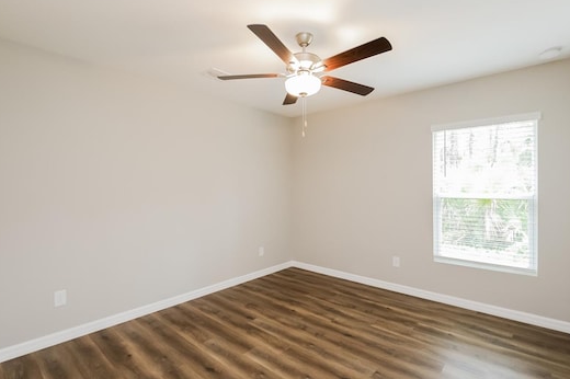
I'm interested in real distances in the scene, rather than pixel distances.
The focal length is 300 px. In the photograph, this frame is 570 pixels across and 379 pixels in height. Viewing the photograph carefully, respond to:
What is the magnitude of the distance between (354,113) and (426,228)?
1.84 meters

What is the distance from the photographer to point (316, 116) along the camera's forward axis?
476 centimetres

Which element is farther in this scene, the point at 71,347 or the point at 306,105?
the point at 306,105

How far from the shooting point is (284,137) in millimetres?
4975

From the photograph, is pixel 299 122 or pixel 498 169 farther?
pixel 299 122

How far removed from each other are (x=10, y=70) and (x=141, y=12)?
1321mm

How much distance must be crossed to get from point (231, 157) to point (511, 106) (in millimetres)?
3251

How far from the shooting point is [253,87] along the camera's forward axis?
3.52 meters

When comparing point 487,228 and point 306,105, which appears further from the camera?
point 306,105

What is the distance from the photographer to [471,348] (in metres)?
2.53

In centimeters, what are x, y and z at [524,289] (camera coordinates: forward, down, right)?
(302, 101, 241)

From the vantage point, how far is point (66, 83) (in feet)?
8.88

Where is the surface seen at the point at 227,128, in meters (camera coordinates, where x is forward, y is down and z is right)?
(4.09, -0.83, -0.79)

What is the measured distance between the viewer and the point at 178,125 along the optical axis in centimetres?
354

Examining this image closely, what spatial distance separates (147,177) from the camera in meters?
3.26

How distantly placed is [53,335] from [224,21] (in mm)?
2990

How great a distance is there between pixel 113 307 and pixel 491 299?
3.94 metres

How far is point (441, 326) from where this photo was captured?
9.56 ft

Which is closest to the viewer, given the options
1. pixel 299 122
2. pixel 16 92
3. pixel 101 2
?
pixel 101 2

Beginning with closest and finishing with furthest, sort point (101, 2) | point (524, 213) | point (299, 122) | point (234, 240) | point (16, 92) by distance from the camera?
point (101, 2) → point (16, 92) → point (524, 213) → point (234, 240) → point (299, 122)

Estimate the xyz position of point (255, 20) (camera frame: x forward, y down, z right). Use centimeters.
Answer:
(216, -121, -21)

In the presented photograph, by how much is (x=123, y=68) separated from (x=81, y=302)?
2307mm

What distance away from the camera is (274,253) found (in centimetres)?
481
